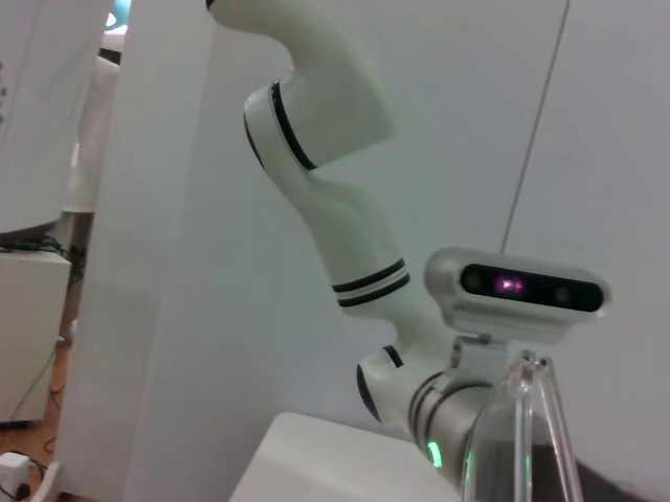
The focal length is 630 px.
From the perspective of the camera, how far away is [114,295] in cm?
156.2

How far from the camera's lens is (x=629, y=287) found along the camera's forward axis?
71.2 cm

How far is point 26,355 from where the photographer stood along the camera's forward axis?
2.103 metres

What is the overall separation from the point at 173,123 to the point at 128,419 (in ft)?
2.479

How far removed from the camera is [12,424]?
210.0 cm

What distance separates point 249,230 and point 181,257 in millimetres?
86

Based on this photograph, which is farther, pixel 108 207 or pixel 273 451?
pixel 108 207

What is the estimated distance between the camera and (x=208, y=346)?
749 mm

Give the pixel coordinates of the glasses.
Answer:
(520, 434)

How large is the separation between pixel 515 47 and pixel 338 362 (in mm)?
400

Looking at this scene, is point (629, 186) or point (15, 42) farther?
point (629, 186)

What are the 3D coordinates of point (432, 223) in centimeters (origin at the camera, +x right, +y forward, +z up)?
(10.1, 70.8, 3.3)

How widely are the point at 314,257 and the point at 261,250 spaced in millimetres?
62

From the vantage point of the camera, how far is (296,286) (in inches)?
28.84

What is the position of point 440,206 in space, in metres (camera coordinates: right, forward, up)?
(0.109, 0.704, 0.051)

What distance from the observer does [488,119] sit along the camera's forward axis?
68.8 centimetres

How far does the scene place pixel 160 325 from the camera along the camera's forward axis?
2.455 feet
